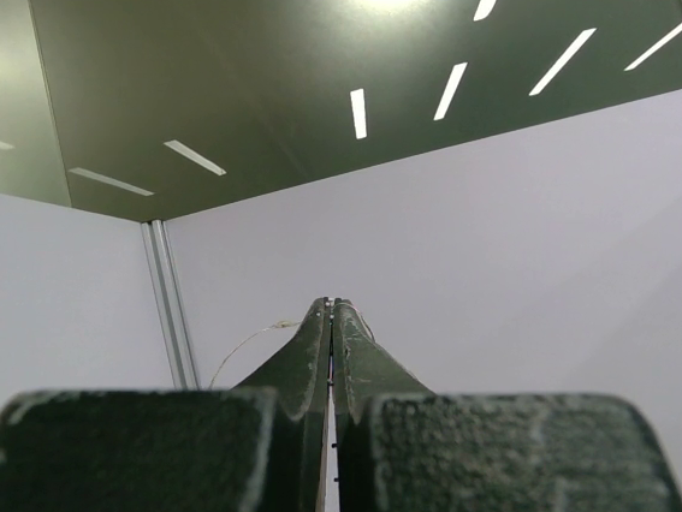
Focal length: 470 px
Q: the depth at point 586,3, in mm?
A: Looks like 2128 millimetres.
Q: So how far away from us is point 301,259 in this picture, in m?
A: Somewhere near 0.730 metres.
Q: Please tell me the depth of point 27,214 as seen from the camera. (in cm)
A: Roughly 50.9 centimetres from the viewpoint.
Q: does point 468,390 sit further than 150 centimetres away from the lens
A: Nope.
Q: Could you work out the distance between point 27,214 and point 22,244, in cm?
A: approx 3.7 centimetres
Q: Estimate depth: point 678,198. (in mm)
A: I'd estimate 696 millimetres.
